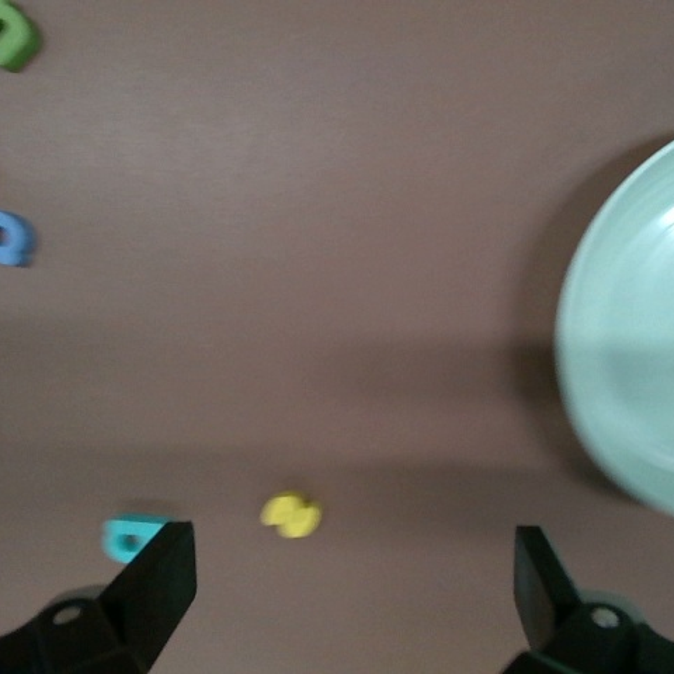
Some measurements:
1. Need the left-right offset of the green plate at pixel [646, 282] wrt the fingertips. (Unit: cm)
13.7 cm to the right
